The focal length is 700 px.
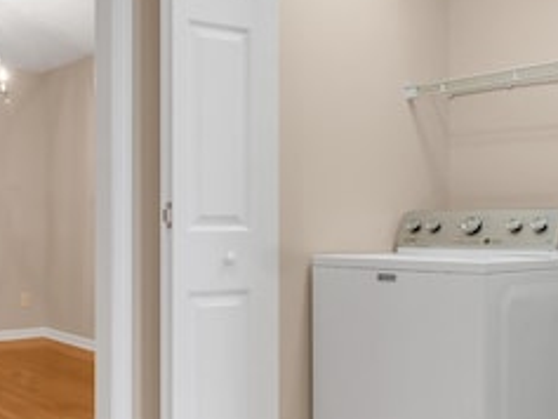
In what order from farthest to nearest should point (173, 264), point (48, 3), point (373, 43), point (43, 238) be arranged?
point (43, 238)
point (48, 3)
point (373, 43)
point (173, 264)

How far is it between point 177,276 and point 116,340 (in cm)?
32

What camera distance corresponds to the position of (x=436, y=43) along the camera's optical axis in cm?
350

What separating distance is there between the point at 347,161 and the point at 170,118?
113 cm

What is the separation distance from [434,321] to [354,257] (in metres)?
0.40

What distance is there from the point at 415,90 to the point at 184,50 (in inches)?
58.3

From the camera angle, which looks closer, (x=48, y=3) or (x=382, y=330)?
(x=382, y=330)

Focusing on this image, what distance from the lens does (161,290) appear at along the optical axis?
224 cm

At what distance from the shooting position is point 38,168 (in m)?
6.39

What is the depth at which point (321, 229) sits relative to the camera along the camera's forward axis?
2942 mm

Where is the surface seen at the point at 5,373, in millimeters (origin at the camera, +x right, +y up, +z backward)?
(-1969, -1180, -4805)

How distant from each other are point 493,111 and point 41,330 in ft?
15.5

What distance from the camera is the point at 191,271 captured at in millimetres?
2147

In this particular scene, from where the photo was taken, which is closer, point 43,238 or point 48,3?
point 48,3

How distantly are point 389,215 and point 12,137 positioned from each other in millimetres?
4257

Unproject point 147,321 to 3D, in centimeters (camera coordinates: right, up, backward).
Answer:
(-45, -37, -229)

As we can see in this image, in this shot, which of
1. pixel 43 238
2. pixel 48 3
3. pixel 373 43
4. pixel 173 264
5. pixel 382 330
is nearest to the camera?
pixel 173 264

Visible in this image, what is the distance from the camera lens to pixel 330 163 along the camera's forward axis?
299 centimetres

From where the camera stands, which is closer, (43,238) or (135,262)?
(135,262)

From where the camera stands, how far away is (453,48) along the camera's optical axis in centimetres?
353

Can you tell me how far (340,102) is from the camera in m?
3.03

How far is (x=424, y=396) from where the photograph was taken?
2.48 meters

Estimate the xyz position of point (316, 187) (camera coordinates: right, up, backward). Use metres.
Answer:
(0.14, 0.09, -2.93)
